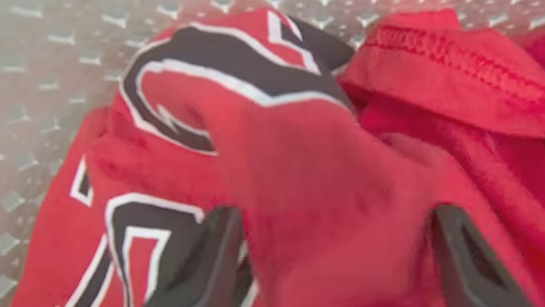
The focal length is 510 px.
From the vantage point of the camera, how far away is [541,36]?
12.4 cm

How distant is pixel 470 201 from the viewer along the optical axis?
113 millimetres

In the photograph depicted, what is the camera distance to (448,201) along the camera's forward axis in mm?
107

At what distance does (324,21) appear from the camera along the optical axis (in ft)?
0.419

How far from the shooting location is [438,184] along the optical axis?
109 mm
